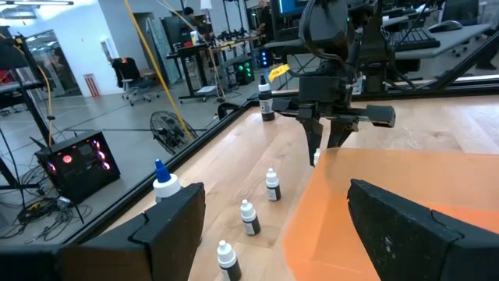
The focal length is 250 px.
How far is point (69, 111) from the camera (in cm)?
487.1
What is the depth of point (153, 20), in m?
4.516
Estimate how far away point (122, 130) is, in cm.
370.0
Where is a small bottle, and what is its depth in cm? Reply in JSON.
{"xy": [248, 213], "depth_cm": 29.9}
